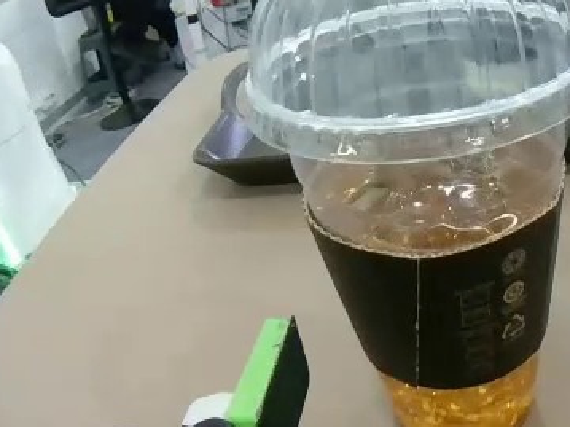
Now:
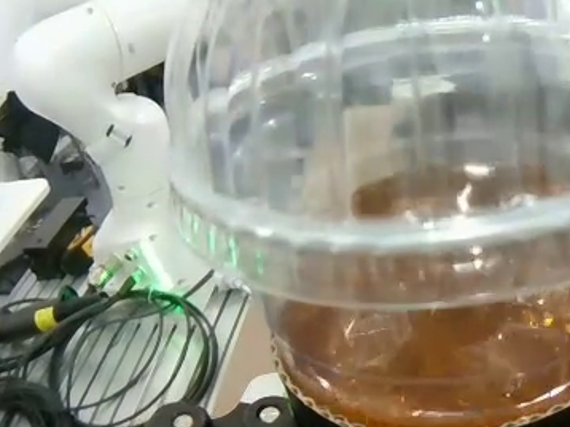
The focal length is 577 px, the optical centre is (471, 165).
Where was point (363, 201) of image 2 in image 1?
moved
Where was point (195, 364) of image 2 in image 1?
hidden
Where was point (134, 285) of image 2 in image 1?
out of view
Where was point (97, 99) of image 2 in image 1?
out of view
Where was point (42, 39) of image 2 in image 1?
out of view
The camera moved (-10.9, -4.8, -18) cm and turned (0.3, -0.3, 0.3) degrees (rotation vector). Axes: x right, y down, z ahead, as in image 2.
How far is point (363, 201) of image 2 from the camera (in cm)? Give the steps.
Match in image 1: it moved, so can't triangulate
Depth ≈ 7.6 cm
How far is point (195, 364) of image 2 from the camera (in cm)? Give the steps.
Match in image 1: hidden, so can't triangulate
Depth ≈ 59.0 cm
